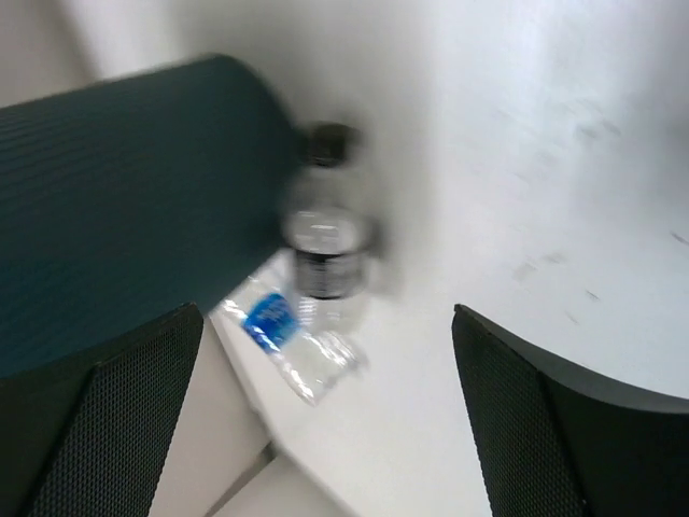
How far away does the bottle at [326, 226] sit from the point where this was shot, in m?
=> 0.262 m.
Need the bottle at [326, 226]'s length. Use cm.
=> 14.8 cm.
